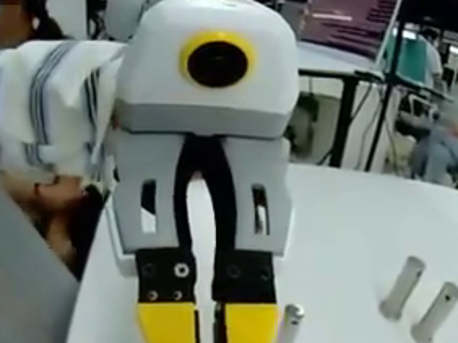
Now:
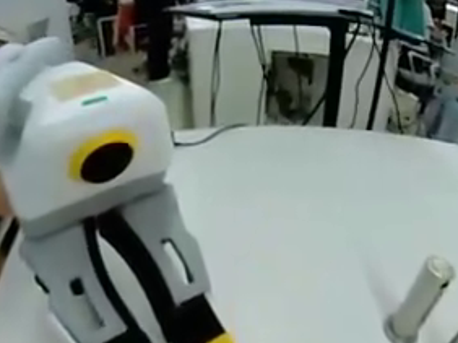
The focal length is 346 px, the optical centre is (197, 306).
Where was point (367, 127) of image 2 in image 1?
[366, 168]
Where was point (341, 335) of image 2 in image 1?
[350, 310]
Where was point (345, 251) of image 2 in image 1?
[350, 258]
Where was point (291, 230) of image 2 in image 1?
[313, 242]
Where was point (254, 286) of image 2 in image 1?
[290, 276]
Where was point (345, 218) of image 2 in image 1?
[350, 237]
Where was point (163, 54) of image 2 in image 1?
hidden
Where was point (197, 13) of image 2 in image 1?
hidden
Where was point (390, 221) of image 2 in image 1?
[383, 241]
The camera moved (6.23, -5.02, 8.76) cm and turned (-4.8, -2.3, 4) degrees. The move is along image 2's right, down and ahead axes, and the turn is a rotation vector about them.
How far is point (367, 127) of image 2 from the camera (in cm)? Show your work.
Match in image 1: (366, 168)
Lens distortion: too large to triangulate
Estimated depth ≈ 156.3 cm
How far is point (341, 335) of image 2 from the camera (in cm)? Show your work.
Match in image 1: (350, 310)
Lens distortion: too large to triangulate
Estimated depth ≈ 20.6 cm
